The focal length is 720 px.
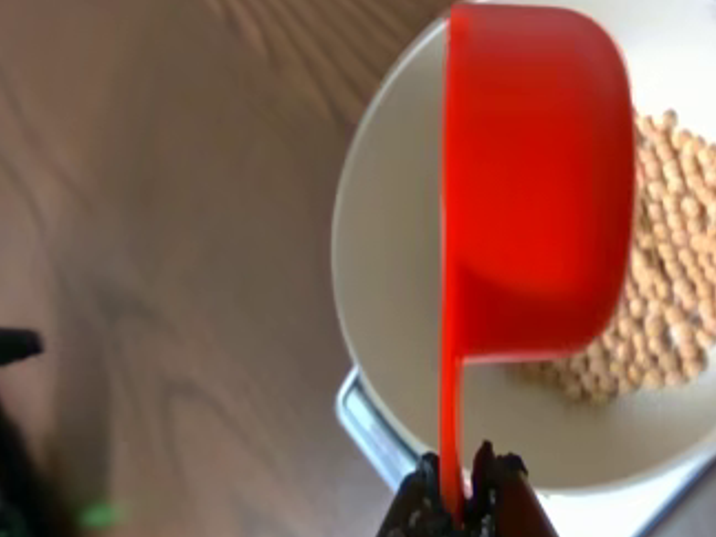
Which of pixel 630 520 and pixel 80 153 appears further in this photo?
pixel 80 153

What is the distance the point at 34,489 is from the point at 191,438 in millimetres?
195

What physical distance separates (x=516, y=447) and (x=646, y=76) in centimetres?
14.2

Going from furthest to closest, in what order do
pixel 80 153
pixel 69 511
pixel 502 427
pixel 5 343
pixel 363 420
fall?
pixel 80 153 > pixel 69 511 > pixel 363 420 > pixel 5 343 > pixel 502 427

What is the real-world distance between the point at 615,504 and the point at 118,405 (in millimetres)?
372

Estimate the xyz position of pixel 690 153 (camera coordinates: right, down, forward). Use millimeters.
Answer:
(120, -42, 246)

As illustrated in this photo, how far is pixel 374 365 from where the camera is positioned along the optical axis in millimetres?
259

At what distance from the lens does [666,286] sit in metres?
0.246

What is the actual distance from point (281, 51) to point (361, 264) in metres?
0.228

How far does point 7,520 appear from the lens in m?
0.562

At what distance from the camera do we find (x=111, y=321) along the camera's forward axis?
1.785 ft

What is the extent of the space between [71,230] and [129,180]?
79 mm

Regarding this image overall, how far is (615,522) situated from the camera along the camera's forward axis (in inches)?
10.62

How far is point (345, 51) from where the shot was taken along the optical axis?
415 millimetres

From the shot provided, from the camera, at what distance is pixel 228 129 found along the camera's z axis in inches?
18.80

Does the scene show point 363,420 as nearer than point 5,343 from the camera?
No

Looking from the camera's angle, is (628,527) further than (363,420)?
No

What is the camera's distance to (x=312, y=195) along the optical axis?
42.3cm

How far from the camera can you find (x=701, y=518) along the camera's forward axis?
26.9 cm

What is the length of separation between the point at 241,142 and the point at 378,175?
21.6cm

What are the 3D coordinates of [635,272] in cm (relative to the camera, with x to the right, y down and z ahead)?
(10.2, 0.2, 25.4)

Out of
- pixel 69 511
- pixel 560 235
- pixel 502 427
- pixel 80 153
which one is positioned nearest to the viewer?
pixel 560 235

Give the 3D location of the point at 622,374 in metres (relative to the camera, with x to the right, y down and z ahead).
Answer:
(0.097, 0.039, 0.253)
